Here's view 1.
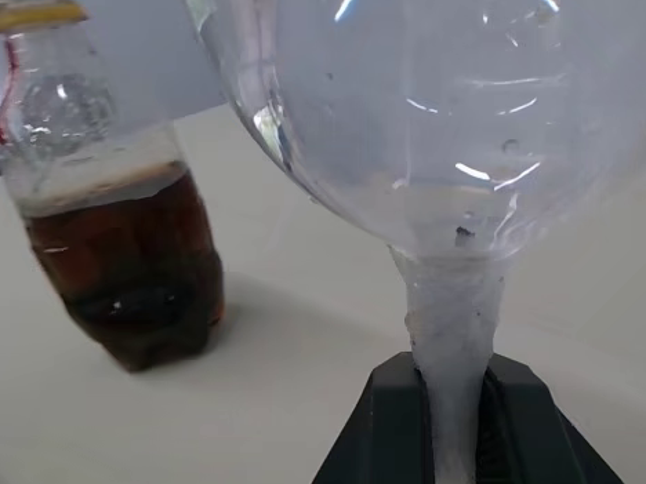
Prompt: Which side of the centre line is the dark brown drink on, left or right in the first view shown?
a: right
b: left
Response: b

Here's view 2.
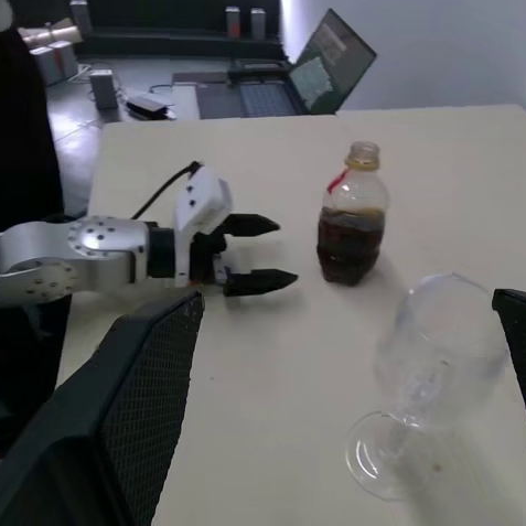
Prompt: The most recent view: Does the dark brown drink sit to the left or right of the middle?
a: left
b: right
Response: b

